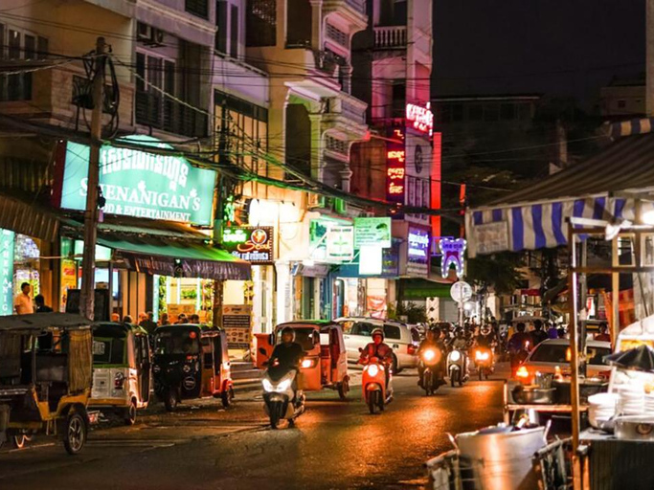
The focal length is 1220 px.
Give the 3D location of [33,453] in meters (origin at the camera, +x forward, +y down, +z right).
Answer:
(17.77, 3.05, -4.30)

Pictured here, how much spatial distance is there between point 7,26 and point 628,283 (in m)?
15.0

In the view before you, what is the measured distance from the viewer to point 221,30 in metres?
39.8

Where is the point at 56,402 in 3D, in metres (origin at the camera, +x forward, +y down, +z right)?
(17.08, 2.21, -3.81)

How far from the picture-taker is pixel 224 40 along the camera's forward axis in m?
39.8

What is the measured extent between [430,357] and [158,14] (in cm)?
1180

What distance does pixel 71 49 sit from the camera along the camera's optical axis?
1193 inches

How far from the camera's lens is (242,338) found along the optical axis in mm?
39993

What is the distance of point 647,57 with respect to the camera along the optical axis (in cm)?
1537

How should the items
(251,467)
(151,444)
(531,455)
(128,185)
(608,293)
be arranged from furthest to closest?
(128,185), (608,293), (151,444), (251,467), (531,455)

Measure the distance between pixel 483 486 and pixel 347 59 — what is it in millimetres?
42167

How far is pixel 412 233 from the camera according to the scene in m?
59.6

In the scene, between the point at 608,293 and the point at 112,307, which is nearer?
the point at 608,293

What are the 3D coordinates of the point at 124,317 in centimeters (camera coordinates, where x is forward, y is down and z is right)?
(3010, 179, -500)

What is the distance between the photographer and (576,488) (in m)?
10.3

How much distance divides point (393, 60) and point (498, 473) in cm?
5188

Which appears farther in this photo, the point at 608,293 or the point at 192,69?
the point at 192,69

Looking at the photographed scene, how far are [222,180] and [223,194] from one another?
627 millimetres

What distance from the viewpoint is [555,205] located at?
11.4m

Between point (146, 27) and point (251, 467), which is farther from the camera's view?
point (146, 27)

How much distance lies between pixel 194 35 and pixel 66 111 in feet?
29.0

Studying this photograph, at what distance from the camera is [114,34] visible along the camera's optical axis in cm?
3086

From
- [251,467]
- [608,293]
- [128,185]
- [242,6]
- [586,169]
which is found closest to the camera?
[586,169]
